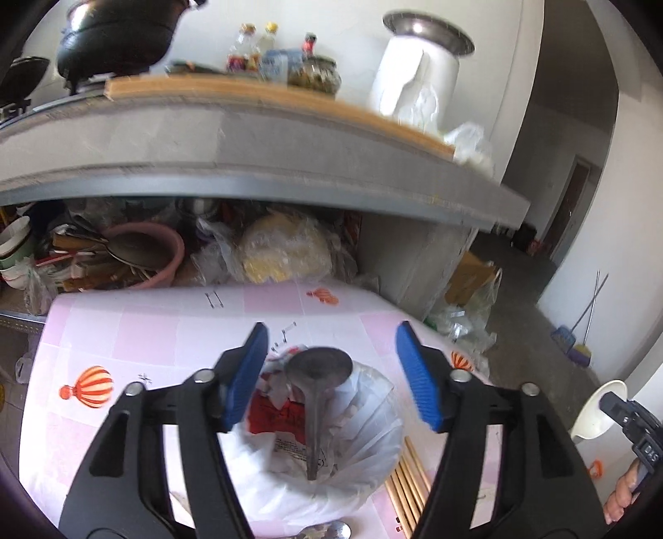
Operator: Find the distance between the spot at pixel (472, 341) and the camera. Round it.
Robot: The depth is 116 cm.
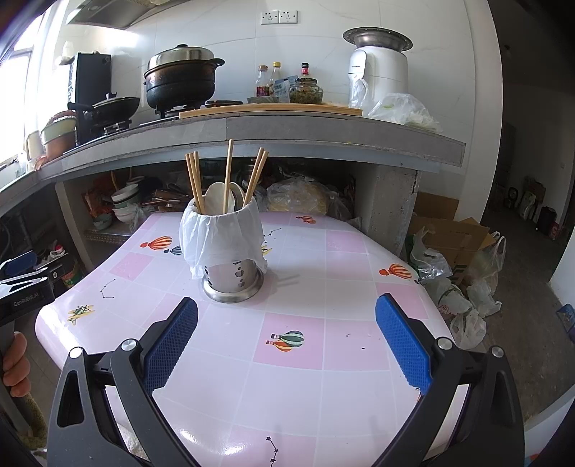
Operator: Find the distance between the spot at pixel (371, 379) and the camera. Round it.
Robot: The depth is 24 cm.
